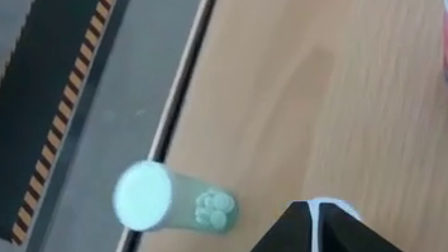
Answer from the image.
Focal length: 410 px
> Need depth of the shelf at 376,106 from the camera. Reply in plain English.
From the look of it, the shelf at 376,106 is 197 mm from the camera.
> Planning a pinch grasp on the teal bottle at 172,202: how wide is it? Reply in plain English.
Measured across, the teal bottle at 172,202 comes to 23 mm.
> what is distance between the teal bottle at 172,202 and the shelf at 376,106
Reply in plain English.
The teal bottle at 172,202 and the shelf at 376,106 are 104 mm apart.
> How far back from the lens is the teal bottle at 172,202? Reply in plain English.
The estimated depth of the teal bottle at 172,202 from the camera is 156 mm.
